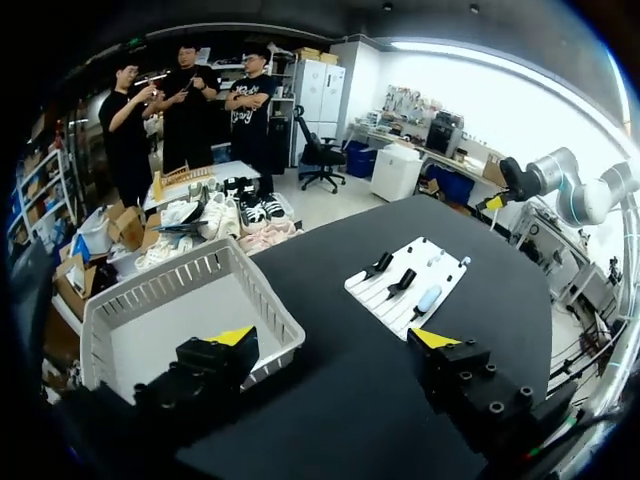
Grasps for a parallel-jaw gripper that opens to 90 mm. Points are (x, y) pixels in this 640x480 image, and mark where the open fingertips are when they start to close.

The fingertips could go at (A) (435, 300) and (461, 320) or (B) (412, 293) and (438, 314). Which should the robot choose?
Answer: B

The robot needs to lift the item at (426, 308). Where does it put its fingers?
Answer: [[415, 297], [434, 312]]

